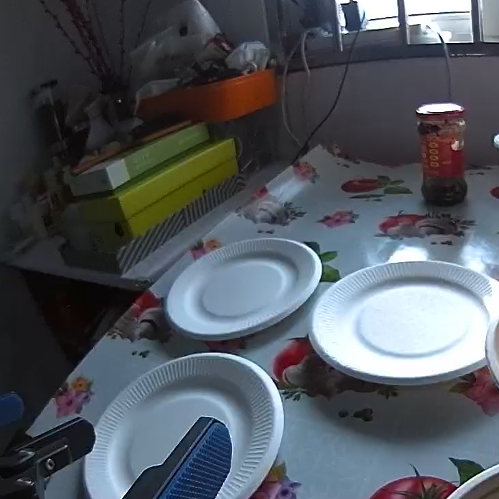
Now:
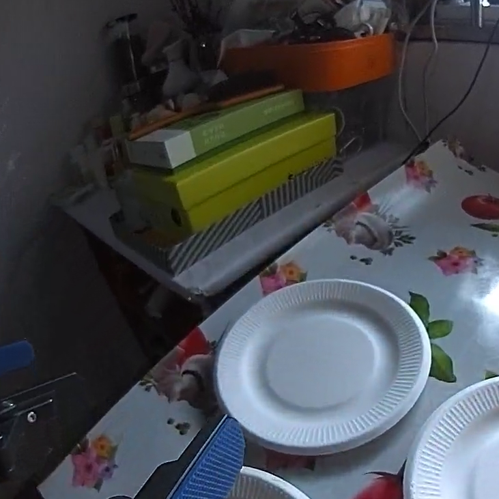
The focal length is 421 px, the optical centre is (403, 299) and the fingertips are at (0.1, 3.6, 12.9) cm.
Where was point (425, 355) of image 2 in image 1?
[317, 268]
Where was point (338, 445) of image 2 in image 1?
[259, 325]
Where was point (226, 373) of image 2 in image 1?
[174, 309]
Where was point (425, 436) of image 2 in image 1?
[319, 304]
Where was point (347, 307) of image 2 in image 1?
[258, 255]
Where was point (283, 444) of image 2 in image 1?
[219, 334]
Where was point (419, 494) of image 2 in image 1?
[320, 332]
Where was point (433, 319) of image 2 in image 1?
[322, 252]
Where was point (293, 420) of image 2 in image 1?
[226, 323]
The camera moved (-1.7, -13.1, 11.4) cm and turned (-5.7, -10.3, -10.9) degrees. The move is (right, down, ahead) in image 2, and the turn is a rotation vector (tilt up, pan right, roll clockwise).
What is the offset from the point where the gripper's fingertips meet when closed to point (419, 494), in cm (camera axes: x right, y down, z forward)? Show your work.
In image 1: (320, 332)
Lens distortion: too large to triangulate
Estimated depth: about 23.1 cm
Right of the camera: about 0.9 cm
Down from the camera: about 11.6 cm
From the fingertips = (right, down, depth) - fingertips = (0.9, 11.6, 23.1) - (0.1, 3.6, 12.9) = (0.8, 8.0, 10.2) cm
Between the fingers? no
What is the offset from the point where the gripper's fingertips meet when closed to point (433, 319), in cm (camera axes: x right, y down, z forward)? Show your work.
In image 1: (322, 252)
Lens distortion: small
Corrected for the turn = (322, 252) rotated by (5.7, 10.3, 10.9) degrees = (412, 203)
Shift in y = 203 - 319 = -116 px
Pixels from centre = 203 - 299 = -96 px
Depth = (focal length * move down - pixels from centre * move ahead) / shift = (421 * (-13.1) - (-96) * 11.4) / (-116) = (-5515.1 - (-1094.4)) / (-116) = -4420.7 / (-116) = 38.1 cm
Right of the camera = (x - centre x) * depth / focal length = (433 - 403) * 38.1 / 421 = 2.7 cm
Down from the camera = (y - centre y) * depth / focal length = (319 - 299) * 38.1 / 421 = 1.8 cm
From the fingertips = (right, down, depth) - fingertips = (2.7, 1.8, 38.1) - (0.1, 3.6, 12.9) = (2.6, -1.8, 25.2) cm
Between the fingers? no
